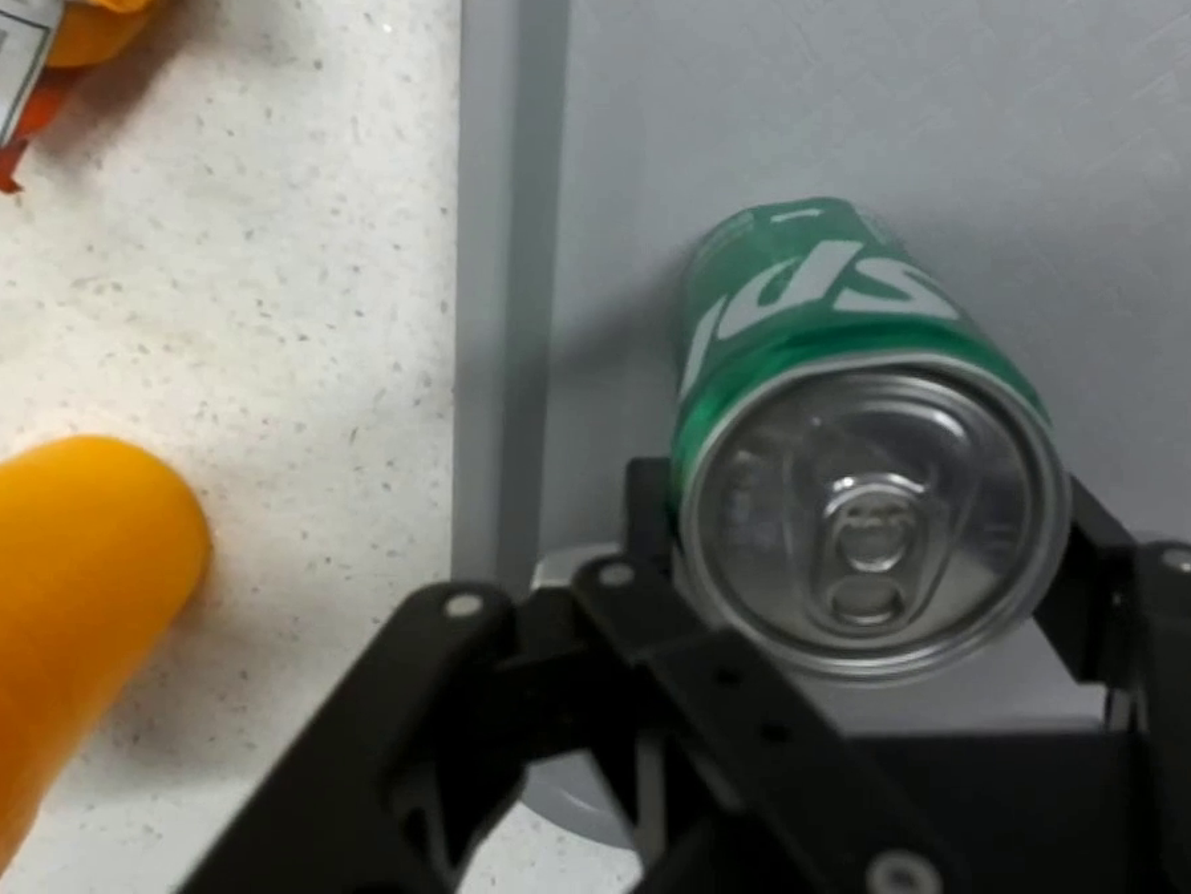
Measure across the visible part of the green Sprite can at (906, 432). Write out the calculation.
Physical span ≈ 5.1 cm
Edge pixels: (673, 453), (1045, 421)
Span in the image = √((1045 - 673)² + (453 - 421)²) = 373 px
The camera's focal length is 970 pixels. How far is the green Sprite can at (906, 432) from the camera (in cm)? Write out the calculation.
Distance = focal length × physical span / span in the image = 970 × 5.1 / 373 = 13.3 cm
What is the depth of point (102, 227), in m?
0.240
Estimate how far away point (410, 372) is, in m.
0.248
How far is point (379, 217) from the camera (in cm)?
23.3
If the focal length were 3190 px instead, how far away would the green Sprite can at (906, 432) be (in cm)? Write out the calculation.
Distance = focal length × physical span / span in the image = 3190 × 5.1 / 373 = 43.6 cm
